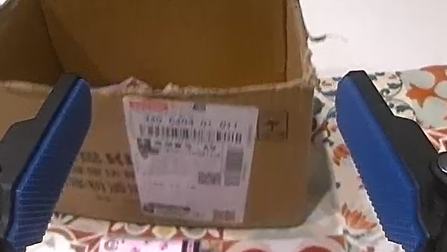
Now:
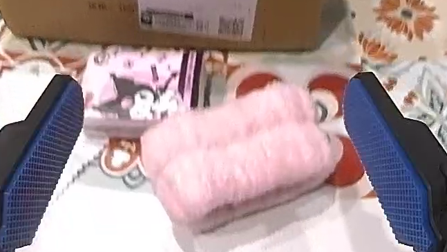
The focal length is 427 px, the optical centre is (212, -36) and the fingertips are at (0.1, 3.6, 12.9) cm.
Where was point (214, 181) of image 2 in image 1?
out of view
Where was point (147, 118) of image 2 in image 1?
out of view
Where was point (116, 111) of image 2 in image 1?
out of view
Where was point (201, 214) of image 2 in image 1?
out of view
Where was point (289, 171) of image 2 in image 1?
out of view
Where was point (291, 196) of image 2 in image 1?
out of view
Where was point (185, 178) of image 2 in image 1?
out of view
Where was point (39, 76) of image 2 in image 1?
[55, 249]
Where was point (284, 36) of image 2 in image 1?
[273, 217]
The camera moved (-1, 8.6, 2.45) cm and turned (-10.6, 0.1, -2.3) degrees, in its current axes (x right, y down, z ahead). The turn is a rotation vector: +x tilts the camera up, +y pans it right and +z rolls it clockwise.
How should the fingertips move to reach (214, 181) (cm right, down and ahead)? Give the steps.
Match in image 1: out of view, so can't triangulate
Depth by eye: about 16.6 cm
Right of the camera: about 0.1 cm
Down from the camera: about 9.3 cm
Offset = (right, down, depth) - fingertips = (0.1, 9.3, 16.6) - (0.1, 3.6, 12.9) = (0.0, 5.7, 3.7) cm
If I closed now, would that point be between the fingertips? no
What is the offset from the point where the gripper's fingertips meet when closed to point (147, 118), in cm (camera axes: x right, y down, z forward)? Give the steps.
Match in image 1: out of view, so can't triangulate
Depth by eye: about 21.3 cm
Right of the camera: about -3.4 cm
Down from the camera: about 8.1 cm
Offset = (right, down, depth) - fingertips = (-3.4, 8.1, 21.3) - (0.1, 3.6, 12.9) = (-3.5, 4.5, 8.4) cm
If I closed now, would that point be between the fingertips? no
